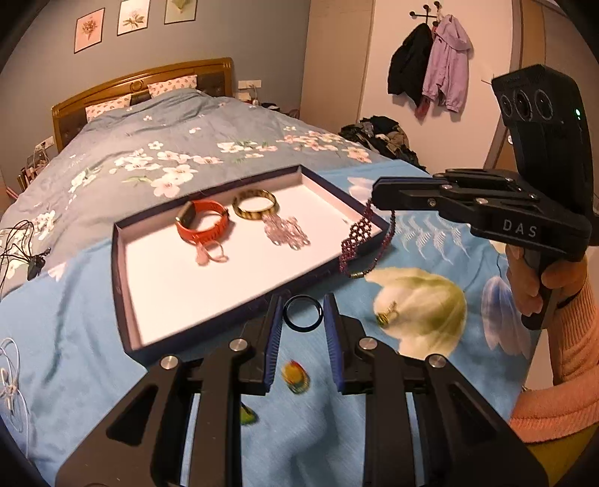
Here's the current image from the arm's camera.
(1) How far is the point at x=198, y=296 from me, looking through this camera? In inches, please.
Solution: 7.9in
(2) So how far away from us is the point at x=169, y=235 in this picture? In inches, please.
Solution: 10.1in
(3) How much distance separates the camera from the point at x=295, y=125? In inches, please.
Solution: 40.8in
(4) Need depth of the point at x=466, y=139 from the camera. In inches, please.
Solution: 44.4in
